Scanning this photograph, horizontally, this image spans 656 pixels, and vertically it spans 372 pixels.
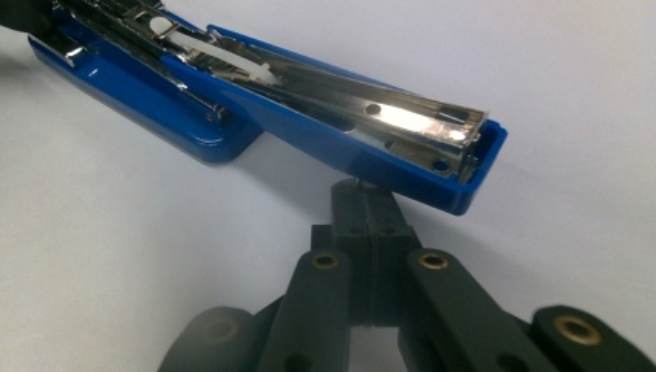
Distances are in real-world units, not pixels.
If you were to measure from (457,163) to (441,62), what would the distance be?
108mm

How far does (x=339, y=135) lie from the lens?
7.9cm

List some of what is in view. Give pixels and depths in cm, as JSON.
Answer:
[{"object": "steel magazine", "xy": [364, 96], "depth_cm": 8.5}]

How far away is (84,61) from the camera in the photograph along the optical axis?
5.80 inches

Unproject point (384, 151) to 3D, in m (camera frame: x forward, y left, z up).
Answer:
(0.076, -0.013, 0.008)

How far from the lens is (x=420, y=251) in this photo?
0.238 feet

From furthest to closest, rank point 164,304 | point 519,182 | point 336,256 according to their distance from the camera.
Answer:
1. point 519,182
2. point 164,304
3. point 336,256

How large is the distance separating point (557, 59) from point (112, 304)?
21.5 cm

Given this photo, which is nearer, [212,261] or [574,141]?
[212,261]

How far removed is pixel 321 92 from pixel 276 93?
0.056ft

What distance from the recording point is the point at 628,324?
101mm

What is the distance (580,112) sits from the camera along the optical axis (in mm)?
146

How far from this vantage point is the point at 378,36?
17.4cm

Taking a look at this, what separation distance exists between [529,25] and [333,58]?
109mm

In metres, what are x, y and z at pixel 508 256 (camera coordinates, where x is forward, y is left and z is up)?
(0.112, -0.061, -0.024)

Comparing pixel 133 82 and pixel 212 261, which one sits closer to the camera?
pixel 212 261

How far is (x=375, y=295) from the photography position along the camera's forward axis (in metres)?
0.076

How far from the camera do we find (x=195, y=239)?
116 millimetres
